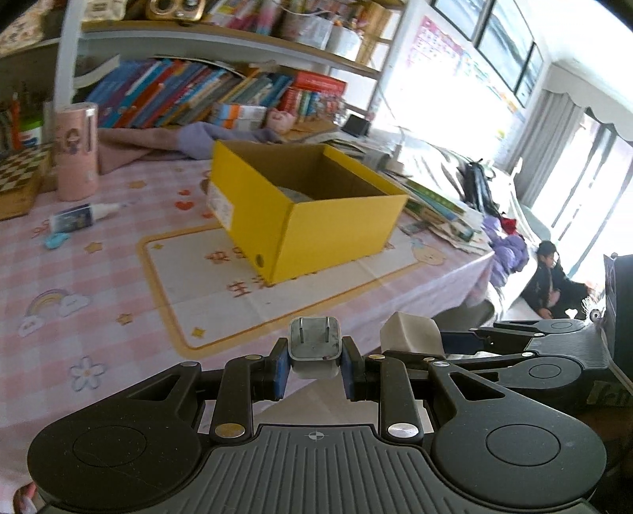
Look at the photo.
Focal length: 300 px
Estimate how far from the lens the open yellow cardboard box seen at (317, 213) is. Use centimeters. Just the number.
33

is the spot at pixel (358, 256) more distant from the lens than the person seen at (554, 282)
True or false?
False.

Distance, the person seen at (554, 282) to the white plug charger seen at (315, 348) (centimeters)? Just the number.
290

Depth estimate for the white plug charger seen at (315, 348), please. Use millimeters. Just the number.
132

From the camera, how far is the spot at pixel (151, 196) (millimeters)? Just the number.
448

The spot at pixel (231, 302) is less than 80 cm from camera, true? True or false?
True.

